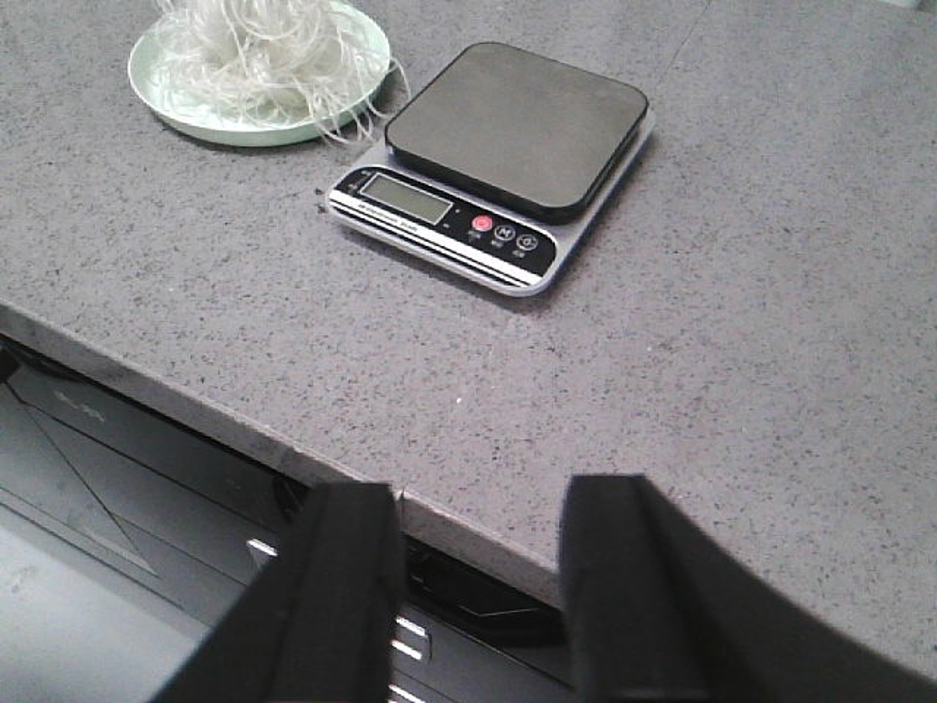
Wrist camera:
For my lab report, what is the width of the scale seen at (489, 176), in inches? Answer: 5.6 inches.
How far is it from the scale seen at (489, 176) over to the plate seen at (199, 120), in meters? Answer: 0.207 meters.
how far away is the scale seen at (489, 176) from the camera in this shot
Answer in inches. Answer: 16.8 inches.
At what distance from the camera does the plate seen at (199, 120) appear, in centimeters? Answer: 48.6 centimeters.
